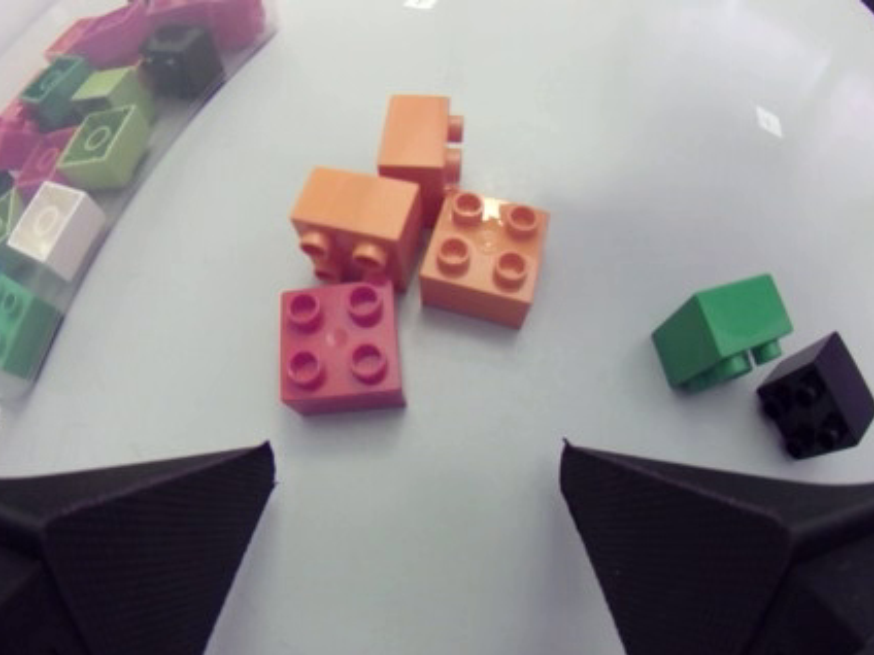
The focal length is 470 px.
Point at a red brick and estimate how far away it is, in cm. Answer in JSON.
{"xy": [341, 345], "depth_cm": 12.0}
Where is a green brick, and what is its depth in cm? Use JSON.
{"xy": [722, 336], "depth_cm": 10.2}
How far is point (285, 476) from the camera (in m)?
0.13
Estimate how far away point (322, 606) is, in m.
0.11
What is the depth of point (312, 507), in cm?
12.4
